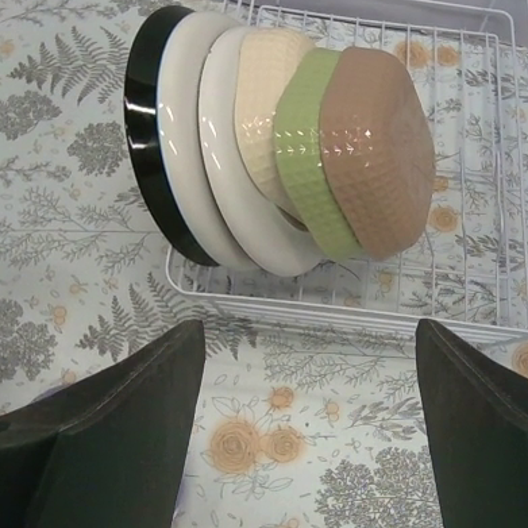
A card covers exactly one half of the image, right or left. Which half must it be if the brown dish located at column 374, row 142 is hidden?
right
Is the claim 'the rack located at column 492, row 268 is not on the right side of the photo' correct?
no
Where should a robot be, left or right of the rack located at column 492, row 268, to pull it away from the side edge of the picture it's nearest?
left
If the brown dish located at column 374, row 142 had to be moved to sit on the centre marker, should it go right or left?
left
